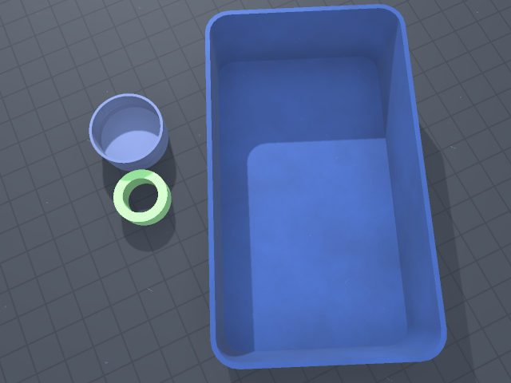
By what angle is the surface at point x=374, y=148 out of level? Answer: 0 deg
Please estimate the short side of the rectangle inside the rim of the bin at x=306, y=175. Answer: 16 cm
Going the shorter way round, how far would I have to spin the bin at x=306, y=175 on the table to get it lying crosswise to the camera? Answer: 88 deg
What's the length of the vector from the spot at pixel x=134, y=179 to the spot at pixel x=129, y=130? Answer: 5 cm
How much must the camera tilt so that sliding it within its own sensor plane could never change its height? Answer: 14 deg
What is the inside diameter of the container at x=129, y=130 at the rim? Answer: 6 cm
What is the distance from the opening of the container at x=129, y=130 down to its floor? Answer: 2 cm
